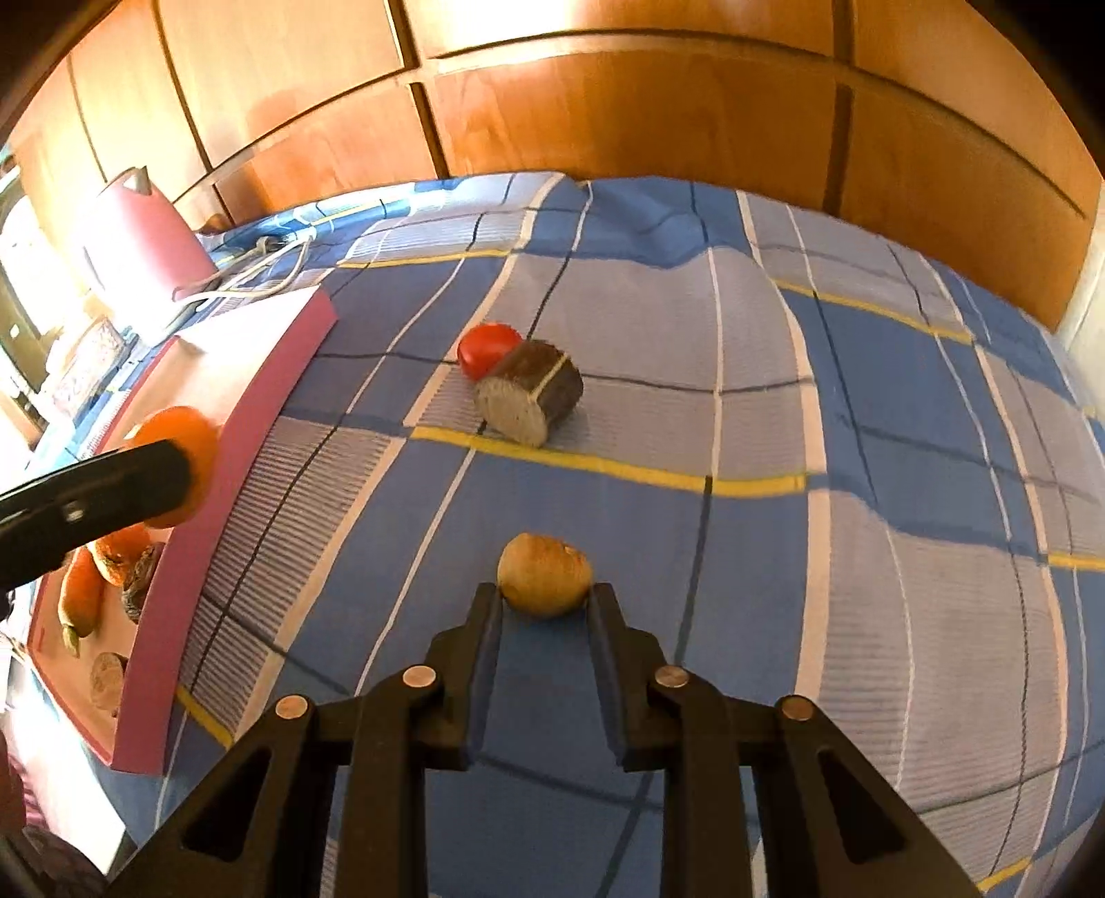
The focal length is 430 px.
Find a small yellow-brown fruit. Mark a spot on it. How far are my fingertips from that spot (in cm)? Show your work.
Where the fingertips would meet: at (546, 599), depth ~ 12.9 cm
Small yellow-brown fruit: at (544, 574), depth ~ 11.3 cm
Forward = object depth - fingertip depth = 11.3 - 12.9 = -1.6 cm
Right of the fingertips ~ -0.1 cm
Down from the fingertips ~ -1.2 cm
Straight-line distance = sqrt(forward**2 + right**2 + down**2) = sqrt((-1.6)**2 + (-0.1)**2 + (-1.2)**2) = 2.0 cm
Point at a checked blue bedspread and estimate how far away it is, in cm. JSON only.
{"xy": [864, 484], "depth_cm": 12.9}
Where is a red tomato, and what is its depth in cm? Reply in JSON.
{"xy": [487, 348], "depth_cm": 18.0}
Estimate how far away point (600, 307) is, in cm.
21.4
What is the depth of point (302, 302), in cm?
23.4
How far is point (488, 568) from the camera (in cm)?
14.0
